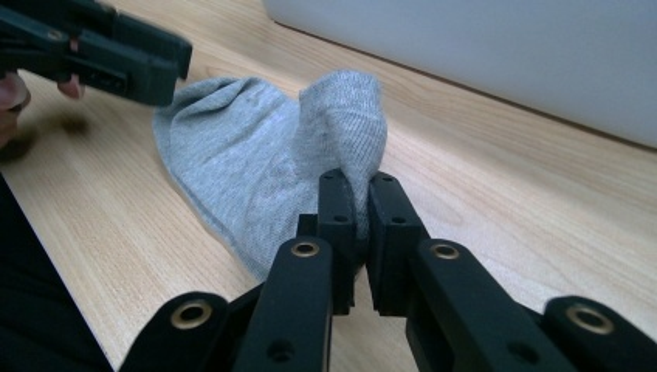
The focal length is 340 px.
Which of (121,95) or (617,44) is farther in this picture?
(121,95)

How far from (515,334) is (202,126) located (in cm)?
18.3

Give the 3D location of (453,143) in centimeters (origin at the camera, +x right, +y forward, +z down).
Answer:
(6.3, 16.9, -2.1)

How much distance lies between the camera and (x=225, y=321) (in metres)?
0.056

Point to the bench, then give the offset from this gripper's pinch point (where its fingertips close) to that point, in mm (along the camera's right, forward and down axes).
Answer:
(481, 186), offset (61, 40, -6)

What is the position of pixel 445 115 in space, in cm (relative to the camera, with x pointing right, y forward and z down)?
(6.3, 18.1, -3.8)

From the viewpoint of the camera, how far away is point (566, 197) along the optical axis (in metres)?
0.143

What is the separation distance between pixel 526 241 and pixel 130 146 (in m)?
0.216

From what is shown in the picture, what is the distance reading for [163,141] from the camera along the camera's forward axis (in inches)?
7.43

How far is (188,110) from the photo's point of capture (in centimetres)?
19.2

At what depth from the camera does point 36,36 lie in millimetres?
139

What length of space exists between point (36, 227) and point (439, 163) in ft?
0.690

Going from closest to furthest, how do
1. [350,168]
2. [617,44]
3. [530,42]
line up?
1. [350,168]
2. [617,44]
3. [530,42]

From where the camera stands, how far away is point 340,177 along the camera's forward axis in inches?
3.87

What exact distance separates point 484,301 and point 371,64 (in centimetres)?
18.8

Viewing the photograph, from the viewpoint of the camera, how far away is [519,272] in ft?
0.421

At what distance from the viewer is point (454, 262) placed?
0.066 meters

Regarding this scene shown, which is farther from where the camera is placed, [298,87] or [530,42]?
[298,87]
